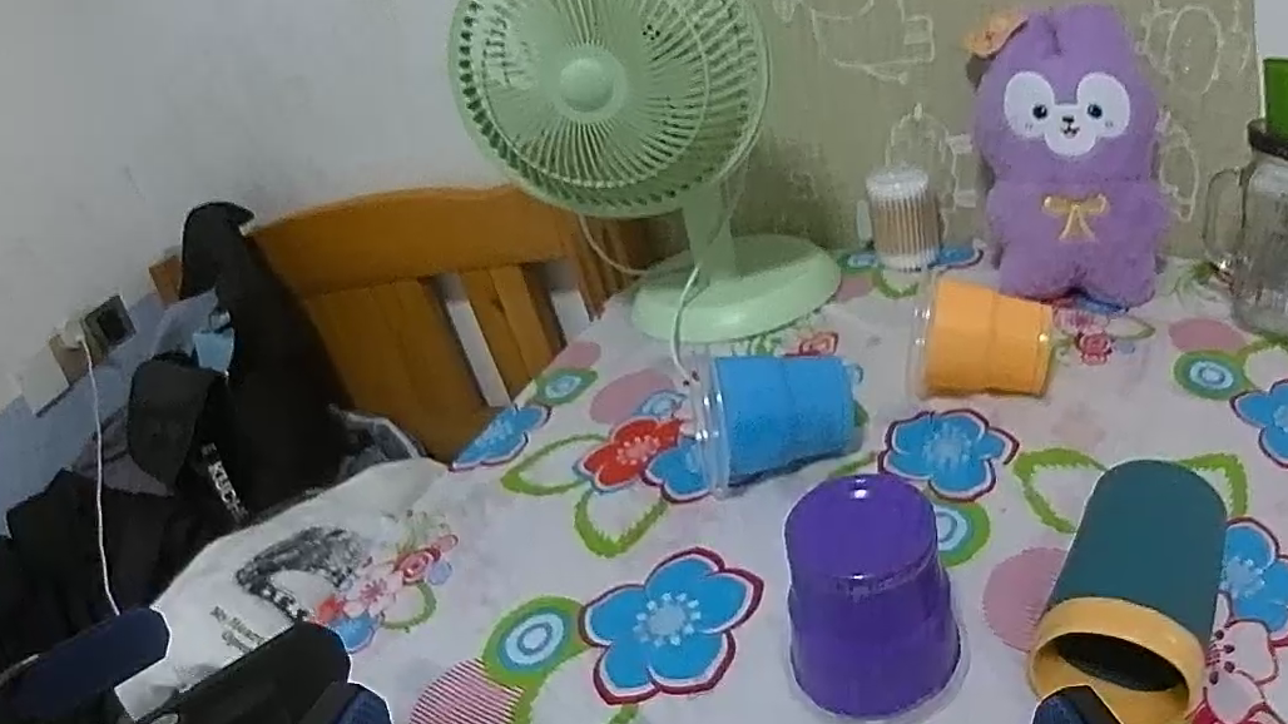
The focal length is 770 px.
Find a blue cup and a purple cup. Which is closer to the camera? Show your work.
Blue cup: pixel (767, 413), depth ≈ 39.3 cm
Purple cup: pixel (872, 595), depth ≈ 24.9 cm
Depths: 24.9 < 39.3
Closer: purple cup
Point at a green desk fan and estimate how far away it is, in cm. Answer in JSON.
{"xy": [607, 46], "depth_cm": 41.6}
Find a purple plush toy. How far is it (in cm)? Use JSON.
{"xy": [1066, 108], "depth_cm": 44.8}
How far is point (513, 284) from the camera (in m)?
0.802
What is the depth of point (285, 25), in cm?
71.5
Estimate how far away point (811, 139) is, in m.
0.617
